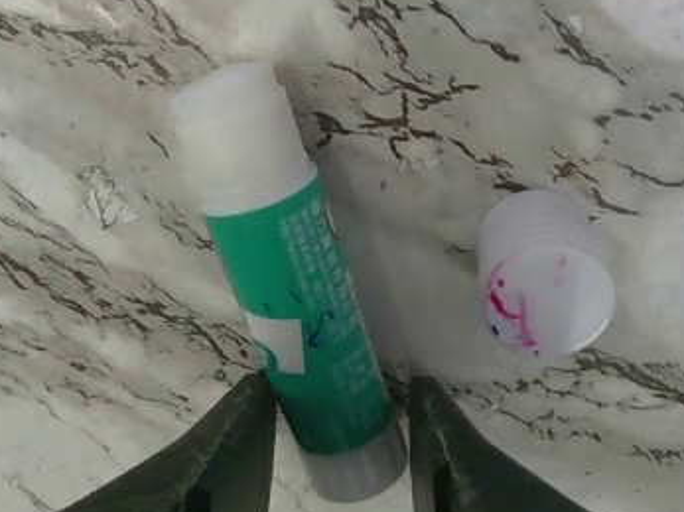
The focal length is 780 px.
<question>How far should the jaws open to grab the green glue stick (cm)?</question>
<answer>approx. 1.8 cm</answer>
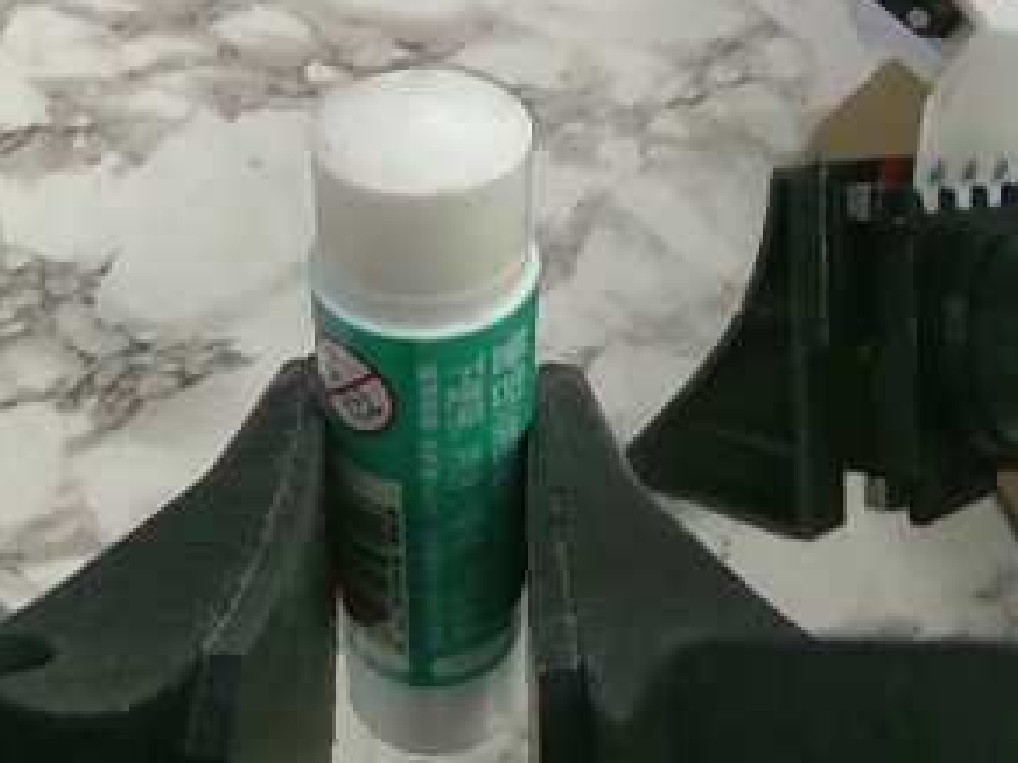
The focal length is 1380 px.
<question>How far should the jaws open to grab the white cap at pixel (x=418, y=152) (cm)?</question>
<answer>approx. 1.7 cm</answer>
